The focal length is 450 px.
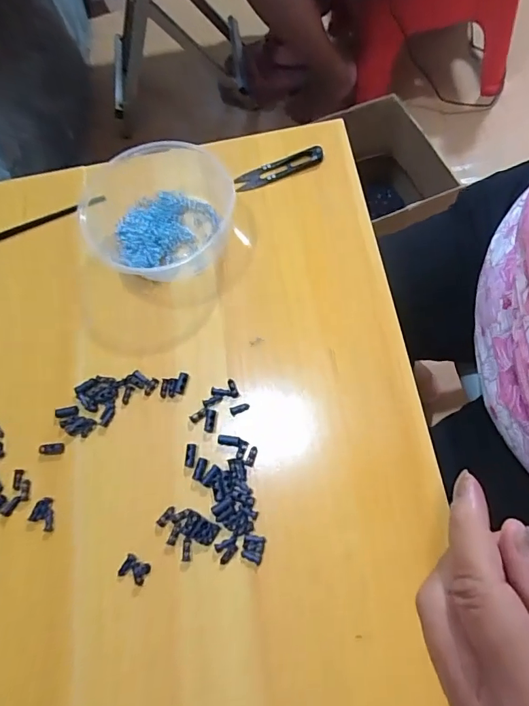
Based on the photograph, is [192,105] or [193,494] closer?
[193,494]

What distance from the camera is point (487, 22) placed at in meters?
0.943

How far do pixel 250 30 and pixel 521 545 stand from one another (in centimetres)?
157.6

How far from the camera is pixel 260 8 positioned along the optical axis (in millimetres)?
889

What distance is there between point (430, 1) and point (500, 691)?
1179 millimetres

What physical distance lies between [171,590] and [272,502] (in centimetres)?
9.8

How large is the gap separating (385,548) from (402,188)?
880 millimetres

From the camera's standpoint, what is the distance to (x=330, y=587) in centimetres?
35.3

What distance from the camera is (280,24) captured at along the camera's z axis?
37.26 inches

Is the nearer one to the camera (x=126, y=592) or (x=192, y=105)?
(x=126, y=592)

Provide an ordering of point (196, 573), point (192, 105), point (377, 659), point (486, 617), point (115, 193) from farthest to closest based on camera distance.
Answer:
point (192, 105) > point (115, 193) > point (196, 573) > point (377, 659) > point (486, 617)

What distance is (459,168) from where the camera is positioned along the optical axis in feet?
3.331

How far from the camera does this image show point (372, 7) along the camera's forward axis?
1.159m

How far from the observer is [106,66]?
4.568 feet

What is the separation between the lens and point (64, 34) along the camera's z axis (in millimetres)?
1268

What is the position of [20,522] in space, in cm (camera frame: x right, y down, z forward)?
(-19.0, 13.5, 41.9)

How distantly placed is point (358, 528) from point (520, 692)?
0.709 feet

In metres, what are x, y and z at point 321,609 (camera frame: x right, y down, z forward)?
(0.049, 0.189, 0.349)

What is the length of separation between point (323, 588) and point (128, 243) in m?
0.359

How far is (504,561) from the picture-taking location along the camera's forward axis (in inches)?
7.04

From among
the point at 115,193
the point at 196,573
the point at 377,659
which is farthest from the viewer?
the point at 115,193

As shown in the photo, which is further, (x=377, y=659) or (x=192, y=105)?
(x=192, y=105)

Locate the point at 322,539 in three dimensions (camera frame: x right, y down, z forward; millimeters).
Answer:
(52, 145, 365)
